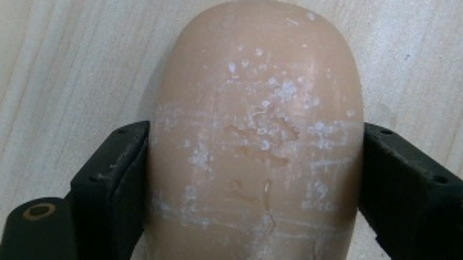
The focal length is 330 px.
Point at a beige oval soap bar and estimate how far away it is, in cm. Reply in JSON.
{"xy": [258, 127], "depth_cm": 7.2}
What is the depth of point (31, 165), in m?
0.108
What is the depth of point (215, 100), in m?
0.074
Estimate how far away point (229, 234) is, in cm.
7.2
